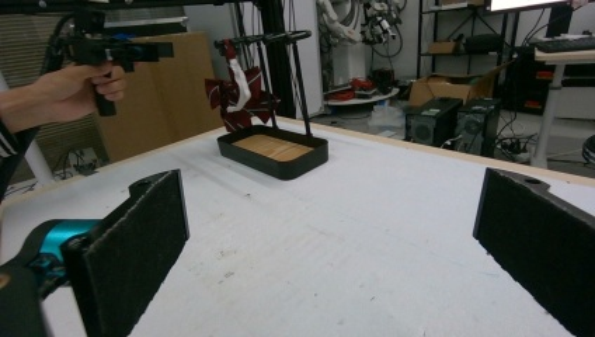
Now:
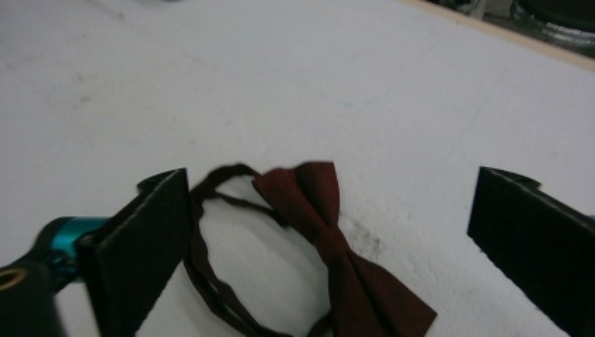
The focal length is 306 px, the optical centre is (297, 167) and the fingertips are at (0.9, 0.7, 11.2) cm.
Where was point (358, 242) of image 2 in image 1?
out of view
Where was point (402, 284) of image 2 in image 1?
out of view
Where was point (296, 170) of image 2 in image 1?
out of view
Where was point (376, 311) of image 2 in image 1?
out of view
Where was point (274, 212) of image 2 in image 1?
out of view
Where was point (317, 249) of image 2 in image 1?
out of view
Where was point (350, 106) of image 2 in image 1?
[496, 277]
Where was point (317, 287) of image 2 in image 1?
out of view
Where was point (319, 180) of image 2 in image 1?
out of view
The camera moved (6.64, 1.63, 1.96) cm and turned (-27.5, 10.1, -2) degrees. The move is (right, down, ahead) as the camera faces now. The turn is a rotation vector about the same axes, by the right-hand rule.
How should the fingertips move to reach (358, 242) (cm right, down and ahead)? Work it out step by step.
Same point in image 1: out of view, so can't triangulate
Estimated depth ≈ 18.4 cm
Right of the camera = (x - centre x) * depth / focal length = (358 - 297) * 18.4 / 306 = 3.7 cm
Down from the camera = (y - centre y) * depth / focal length = (242 - 167) * 18.4 / 306 = 4.5 cm
Offset = (right, down, depth) - fingertips = (3.7, 4.5, 18.4) - (0.9, 0.7, 11.2) = (2.8, 3.8, 7.2) cm
Would closing now pinch that exact spot? no
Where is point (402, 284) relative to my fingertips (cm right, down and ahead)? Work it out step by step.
Same point in image 1: out of view, so can't triangulate
Estimated depth ≈ 16.0 cm
Right of the camera = (x - centre x) * depth / focal length = (402 - 297) * 16.0 / 306 = 5.5 cm
Down from the camera = (y - centre y) * depth / focal length = (284 - 167) * 16.0 / 306 = 6.1 cm
Offset = (right, down, depth) - fingertips = (5.5, 6.1, 16.0) - (0.9, 0.7, 11.2) = (4.6, 5.4, 4.8) cm
Would closing now pinch that exact spot? no
